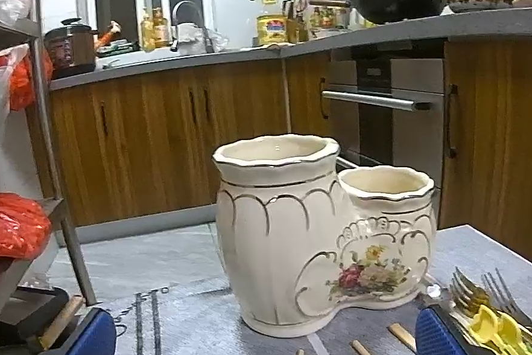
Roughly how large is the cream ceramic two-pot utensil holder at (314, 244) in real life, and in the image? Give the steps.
Real size ≈ 13.6 cm
Edge pixels: (321, 137), (331, 319)
Apparent size = √((331 − 321)² + (319 − 137)²) = 182 px
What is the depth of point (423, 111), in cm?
76.4
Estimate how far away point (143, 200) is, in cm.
166.5
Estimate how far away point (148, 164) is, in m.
1.617
